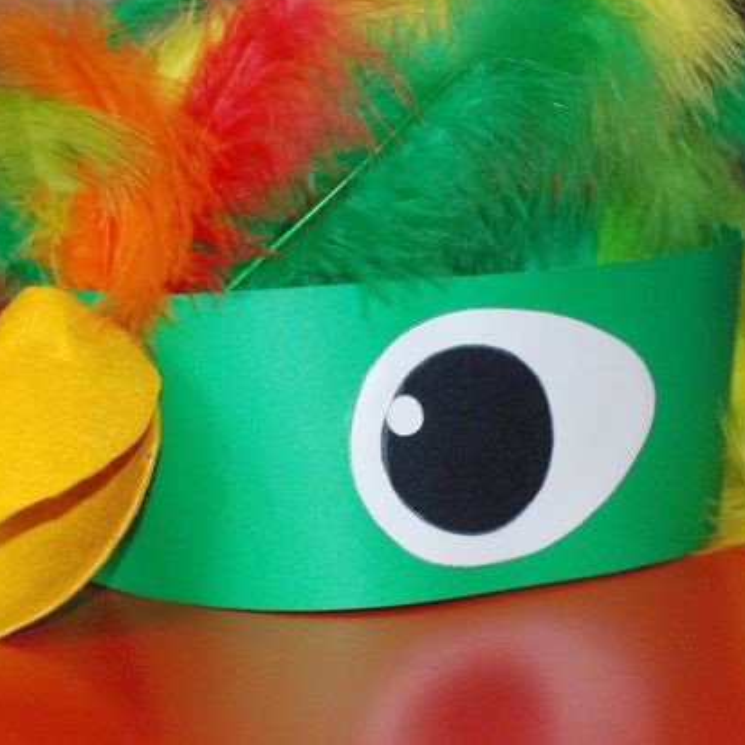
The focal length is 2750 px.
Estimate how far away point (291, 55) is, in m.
0.686
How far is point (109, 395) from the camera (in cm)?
67.0
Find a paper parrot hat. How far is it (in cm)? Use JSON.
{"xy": [383, 275], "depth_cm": 69.3}
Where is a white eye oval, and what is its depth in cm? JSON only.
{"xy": [495, 432], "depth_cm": 70.5}
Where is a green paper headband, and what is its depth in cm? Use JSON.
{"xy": [437, 433], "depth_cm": 70.0}
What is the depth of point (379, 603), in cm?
70.5
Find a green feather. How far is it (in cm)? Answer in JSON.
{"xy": [482, 128], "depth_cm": 69.2}
